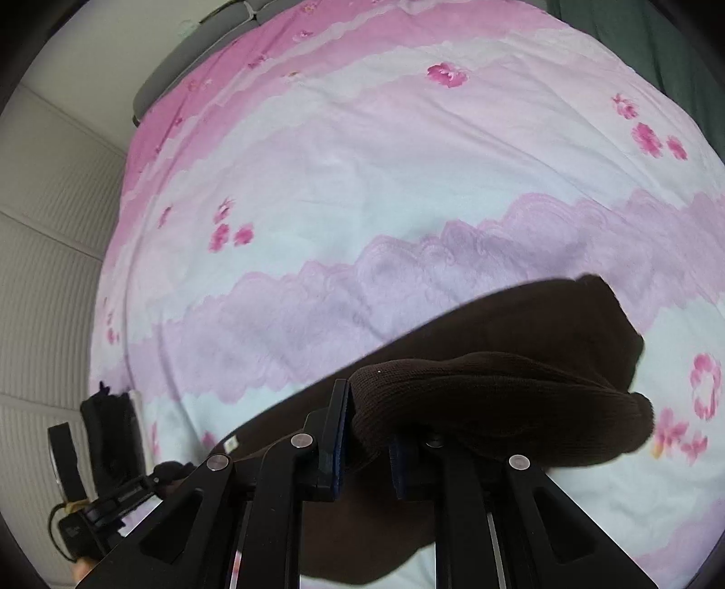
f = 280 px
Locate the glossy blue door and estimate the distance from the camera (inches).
no glossy blue door in this image

Give me the range from the camera to the bedsheet @ 363,180. I need it in inches. Just the number.
11

The surface at 571,305 from the surface at 132,350, distance (inches)? Just the number.
29

